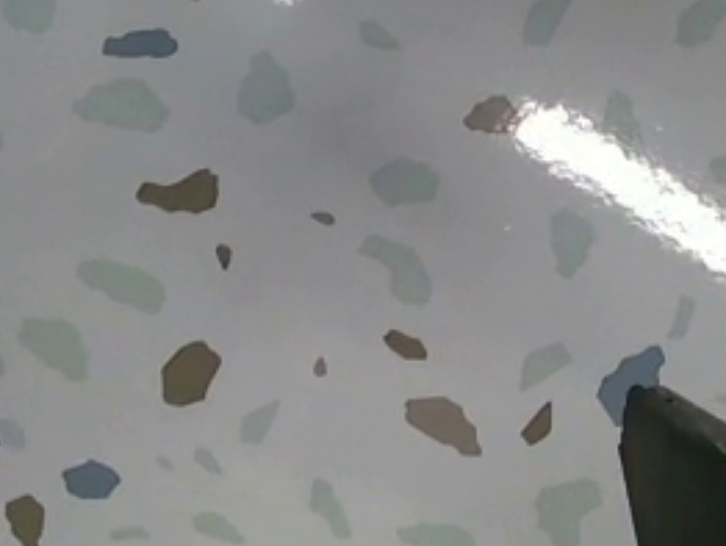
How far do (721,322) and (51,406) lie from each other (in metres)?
0.162

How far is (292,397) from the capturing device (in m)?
0.259

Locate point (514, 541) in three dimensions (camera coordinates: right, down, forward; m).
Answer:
(0.037, 0.066, 0.267)

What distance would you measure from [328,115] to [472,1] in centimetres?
3.8

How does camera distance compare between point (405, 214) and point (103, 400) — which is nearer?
point (405, 214)

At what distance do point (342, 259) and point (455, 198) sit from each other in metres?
0.030

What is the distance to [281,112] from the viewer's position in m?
0.226

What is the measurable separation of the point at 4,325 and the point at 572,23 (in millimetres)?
152

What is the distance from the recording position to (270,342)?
252mm

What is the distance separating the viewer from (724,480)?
0.111 meters

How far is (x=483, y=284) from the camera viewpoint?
236 millimetres

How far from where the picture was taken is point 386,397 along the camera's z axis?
0.254 meters

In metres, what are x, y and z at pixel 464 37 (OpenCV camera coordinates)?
(0.020, -0.047, 0.212)

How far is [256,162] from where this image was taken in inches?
9.13

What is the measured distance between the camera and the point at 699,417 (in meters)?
0.130

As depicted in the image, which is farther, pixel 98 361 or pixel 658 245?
pixel 98 361

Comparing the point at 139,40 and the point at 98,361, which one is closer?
the point at 139,40

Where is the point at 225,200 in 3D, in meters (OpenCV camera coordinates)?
(-0.030, -0.016, 0.238)

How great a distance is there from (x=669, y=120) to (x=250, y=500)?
14.0 cm

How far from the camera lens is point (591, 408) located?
0.808 feet
